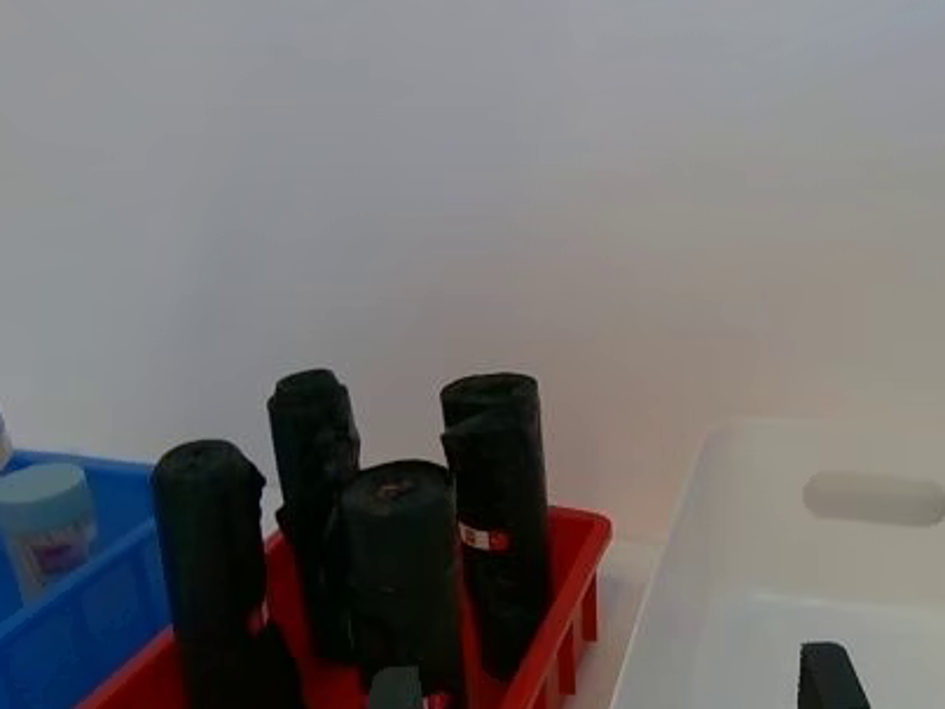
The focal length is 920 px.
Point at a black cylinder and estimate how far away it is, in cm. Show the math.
Location: (398, 501)
Edge pixels: (356, 646), (459, 639)
Size in the image = sqrt((459 - 356)**2 + (646 - 639)**2) = 103 px
True size ~ 4.0 cm
Distance = focal length * true size / size in the image = 920 * 4.0 / 103 = 35.7 cm
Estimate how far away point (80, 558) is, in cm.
53.6
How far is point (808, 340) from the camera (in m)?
0.543
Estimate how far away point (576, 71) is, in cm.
52.3
